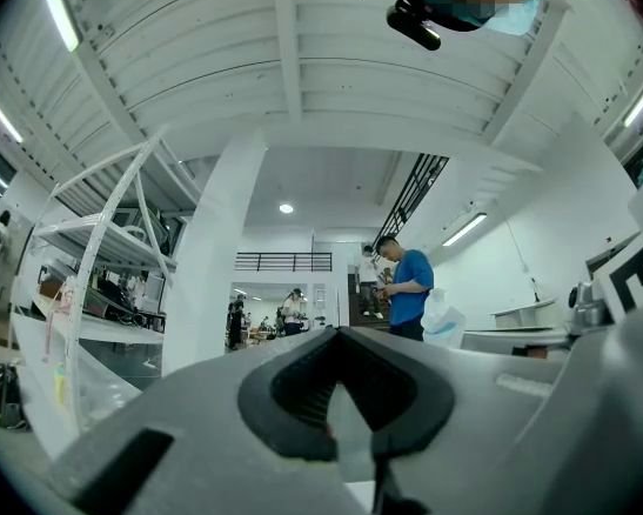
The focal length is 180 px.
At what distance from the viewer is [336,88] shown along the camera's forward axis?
1.109 m

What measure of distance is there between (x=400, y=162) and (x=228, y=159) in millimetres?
5190

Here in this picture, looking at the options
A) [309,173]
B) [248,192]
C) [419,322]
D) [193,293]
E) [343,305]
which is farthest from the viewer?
[309,173]

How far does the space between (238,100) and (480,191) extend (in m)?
3.379

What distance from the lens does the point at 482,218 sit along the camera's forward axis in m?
2.127

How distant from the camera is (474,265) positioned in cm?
293.4

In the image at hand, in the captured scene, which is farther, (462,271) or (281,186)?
(281,186)

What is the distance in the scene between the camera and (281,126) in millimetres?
1291

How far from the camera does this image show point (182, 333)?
686mm

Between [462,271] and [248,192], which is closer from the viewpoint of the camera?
[248,192]

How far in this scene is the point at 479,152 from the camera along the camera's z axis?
50.44 inches

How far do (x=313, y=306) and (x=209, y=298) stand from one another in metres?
4.603

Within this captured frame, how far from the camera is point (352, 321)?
245.2 centimetres

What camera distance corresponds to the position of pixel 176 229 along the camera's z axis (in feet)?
18.419

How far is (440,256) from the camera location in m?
4.016

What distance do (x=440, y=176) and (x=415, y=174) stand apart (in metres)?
1.055

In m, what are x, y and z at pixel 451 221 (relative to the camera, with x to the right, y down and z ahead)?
(2.489, -0.656, 2.856)

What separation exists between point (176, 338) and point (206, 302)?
0.734 feet

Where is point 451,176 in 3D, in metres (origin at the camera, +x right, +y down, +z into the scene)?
(1.768, -1.073, 1.911)

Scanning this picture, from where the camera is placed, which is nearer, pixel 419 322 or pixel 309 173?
pixel 419 322

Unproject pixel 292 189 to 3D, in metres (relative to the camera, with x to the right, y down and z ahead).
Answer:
(-1.021, -2.307, 5.766)

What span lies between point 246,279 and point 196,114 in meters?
5.136

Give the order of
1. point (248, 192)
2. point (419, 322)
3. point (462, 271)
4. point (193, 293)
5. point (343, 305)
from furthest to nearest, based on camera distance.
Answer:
point (462, 271) → point (343, 305) → point (248, 192) → point (419, 322) → point (193, 293)
